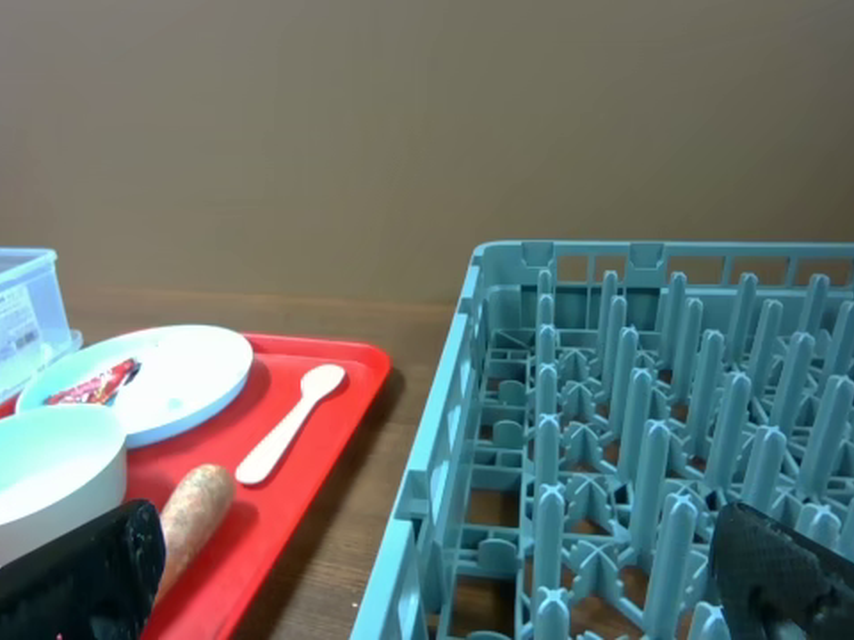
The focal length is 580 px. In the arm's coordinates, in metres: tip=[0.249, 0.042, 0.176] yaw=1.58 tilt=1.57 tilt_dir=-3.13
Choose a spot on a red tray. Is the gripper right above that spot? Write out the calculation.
Red tray: pixel (200, 612)
Spot straight below the gripper: below the picture
Offset right in the picture ≈ -0.131 m
Offset up in the picture ≈ 0.135 m
Picture right, in the arm's axes = (cos(yaw), sin(yaw)) = (cos(1.58), sin(1.58)) = (-0.009, 1.000)
Picture up, in the arm's axes = (-sin(yaw), cos(yaw)) = (-1.000, -0.009)
Move = offset right × picture right + offset up × picture up = -0.131 × (-0.009, 1.000) + 0.135 × (-1.000, -0.009) = (-0.134, -0.132) m
New position = tip + move = (0.249, 0.042) + (-0.134, -0.132) = (0.115, -0.090) m
Distance to move = √((-0.134)² + (-0.132)²) = 0.188 m
Lined up (within 0.02 m)? 0.188 ≥ 0.02, so no
